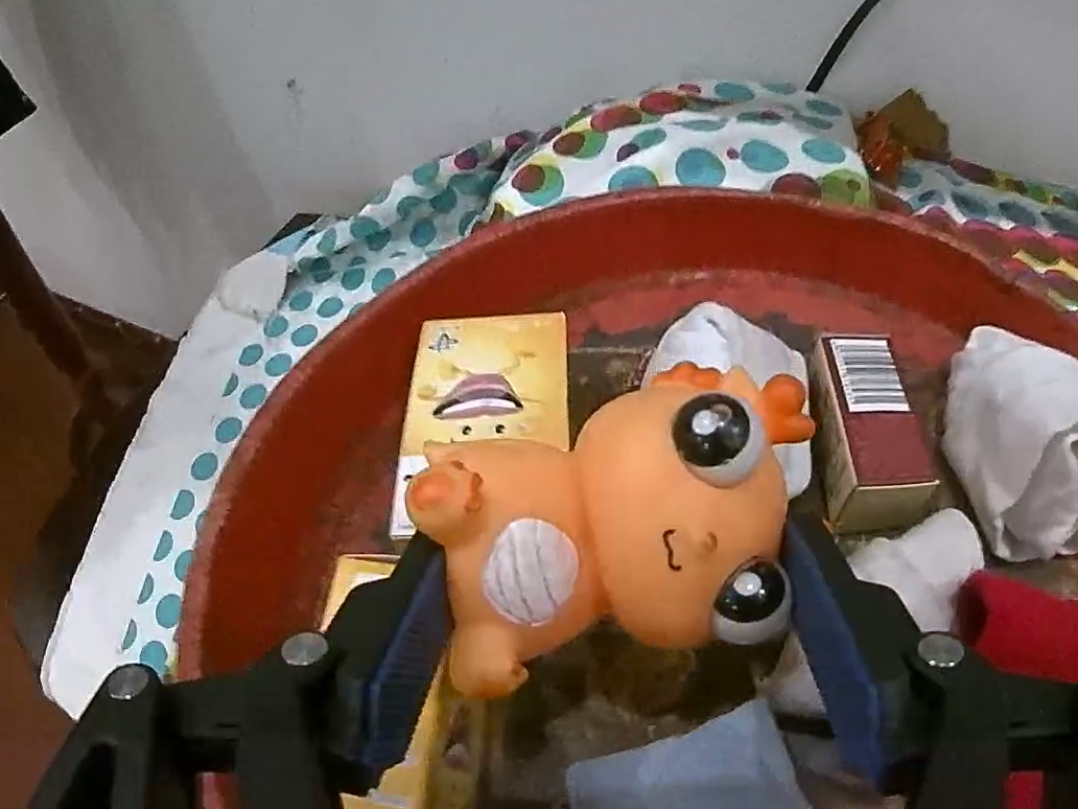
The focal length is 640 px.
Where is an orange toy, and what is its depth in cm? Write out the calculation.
Pixel: (652, 526)
Edges: (446, 561), (785, 489)
Size in pixels = √((785 − 446)² + (561 − 489)²) = 347 px
Actual size ≈ 5.8 cm
Distance = focal length × actual size / size in pixels = 640 × 5.8 / 347 = 10.7 cm
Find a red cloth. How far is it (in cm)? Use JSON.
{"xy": [1024, 630], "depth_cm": 11.1}
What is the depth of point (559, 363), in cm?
20.5
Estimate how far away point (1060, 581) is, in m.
0.171
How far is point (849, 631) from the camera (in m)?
0.076
